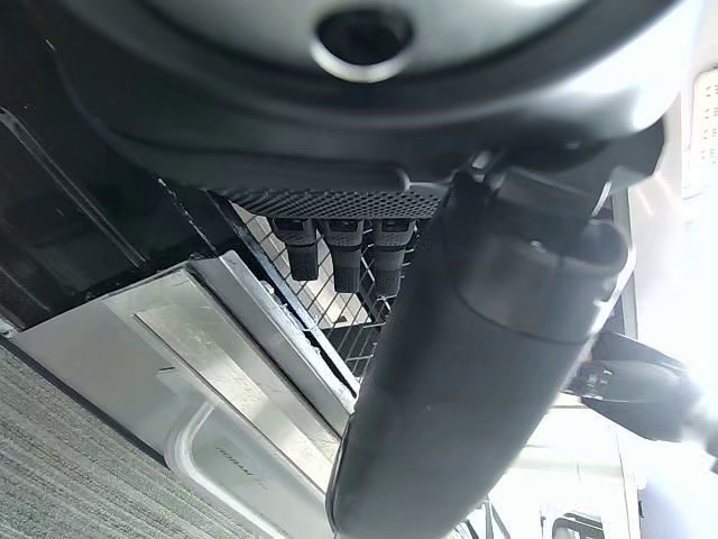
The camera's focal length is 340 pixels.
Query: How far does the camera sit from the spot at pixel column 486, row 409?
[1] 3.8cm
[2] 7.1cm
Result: 2
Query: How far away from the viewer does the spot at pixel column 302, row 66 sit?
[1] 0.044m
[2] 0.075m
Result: 1
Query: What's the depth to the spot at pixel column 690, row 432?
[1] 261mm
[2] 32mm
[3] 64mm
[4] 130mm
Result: 1
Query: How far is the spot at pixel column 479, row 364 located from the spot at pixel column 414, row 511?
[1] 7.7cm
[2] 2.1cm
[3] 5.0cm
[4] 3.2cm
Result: 3
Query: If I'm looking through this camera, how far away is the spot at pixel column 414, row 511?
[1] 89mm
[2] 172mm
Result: 1
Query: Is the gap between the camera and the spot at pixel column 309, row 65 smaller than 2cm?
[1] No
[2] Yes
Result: 1
